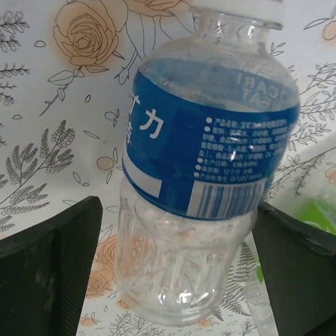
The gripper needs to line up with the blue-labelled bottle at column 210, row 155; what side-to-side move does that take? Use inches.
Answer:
0.4 in to the right
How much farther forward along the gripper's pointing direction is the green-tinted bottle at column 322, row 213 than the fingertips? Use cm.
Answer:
1.2 cm
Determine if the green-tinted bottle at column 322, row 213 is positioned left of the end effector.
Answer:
no
